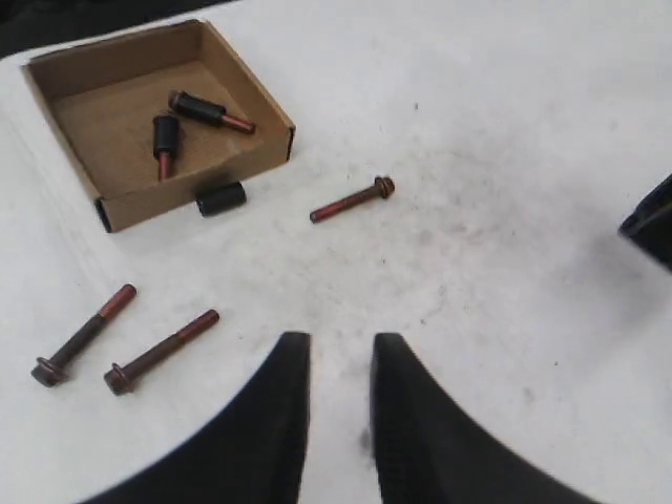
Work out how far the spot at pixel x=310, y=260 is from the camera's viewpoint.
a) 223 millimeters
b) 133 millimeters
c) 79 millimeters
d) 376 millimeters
d)
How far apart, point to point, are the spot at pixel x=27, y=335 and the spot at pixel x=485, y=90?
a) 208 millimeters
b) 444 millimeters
b)
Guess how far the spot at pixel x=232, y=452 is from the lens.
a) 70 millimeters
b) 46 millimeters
a)
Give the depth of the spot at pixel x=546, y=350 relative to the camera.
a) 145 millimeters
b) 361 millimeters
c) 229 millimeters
b)
